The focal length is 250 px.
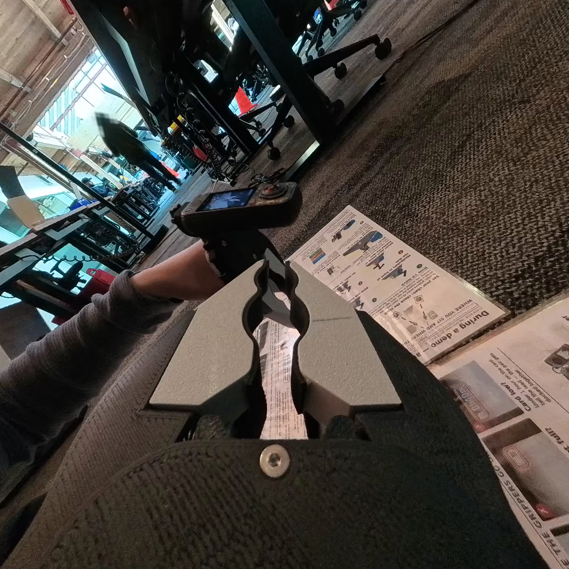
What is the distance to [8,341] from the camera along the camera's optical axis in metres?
1.819

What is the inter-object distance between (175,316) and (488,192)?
1.000m

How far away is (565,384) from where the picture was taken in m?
0.240

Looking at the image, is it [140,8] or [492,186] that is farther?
[140,8]

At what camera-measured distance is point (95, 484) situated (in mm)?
49

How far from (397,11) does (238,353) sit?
90.34 inches

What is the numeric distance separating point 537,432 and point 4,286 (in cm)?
197.2

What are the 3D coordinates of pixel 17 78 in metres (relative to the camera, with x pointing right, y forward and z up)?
(-4.911, 4.509, 3.773)

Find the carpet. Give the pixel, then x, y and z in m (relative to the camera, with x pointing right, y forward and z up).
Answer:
(465, 131), at (0.368, 0.530, 0.313)

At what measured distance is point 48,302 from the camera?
5.637 feet

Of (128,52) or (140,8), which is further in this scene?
(128,52)

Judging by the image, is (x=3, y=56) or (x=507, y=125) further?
(x=3, y=56)

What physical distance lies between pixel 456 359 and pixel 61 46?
298.25 inches

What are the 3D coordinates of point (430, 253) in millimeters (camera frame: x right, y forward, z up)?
(235, 416, 51)

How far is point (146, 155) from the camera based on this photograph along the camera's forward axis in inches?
95.98

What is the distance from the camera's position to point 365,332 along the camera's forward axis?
87mm

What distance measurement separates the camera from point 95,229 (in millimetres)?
3052

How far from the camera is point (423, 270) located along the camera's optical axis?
0.406 metres
